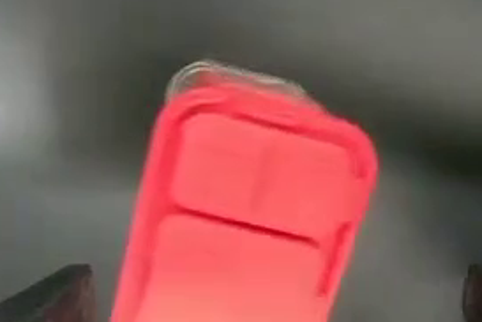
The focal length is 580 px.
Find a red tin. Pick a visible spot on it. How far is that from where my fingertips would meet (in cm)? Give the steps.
Where the fingertips would meet: at (293, 293), depth ≈ 10.9 cm
Red tin: at (242, 232), depth ≈ 12.0 cm
Forward = object depth − fingertip depth = 12.0 − 10.9 = 1.1 cm
Right of the fingertips ≈ -0.9 cm
Down from the fingertips ≈ -1.1 cm
Total distance = √(forward² + right² + down²) = √(1.1² + (-0.9)² + (-1.1)²) = 1.8 cm
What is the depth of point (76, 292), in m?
0.10
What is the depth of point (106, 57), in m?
0.19
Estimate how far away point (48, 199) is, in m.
0.20
